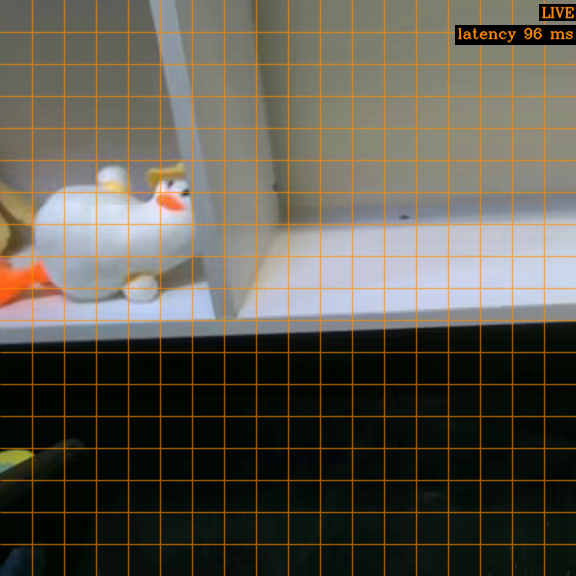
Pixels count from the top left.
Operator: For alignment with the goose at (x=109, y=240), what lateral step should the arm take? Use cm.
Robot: 15.1cm to the left
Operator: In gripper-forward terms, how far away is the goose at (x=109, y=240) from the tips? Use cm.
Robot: 22.7cm
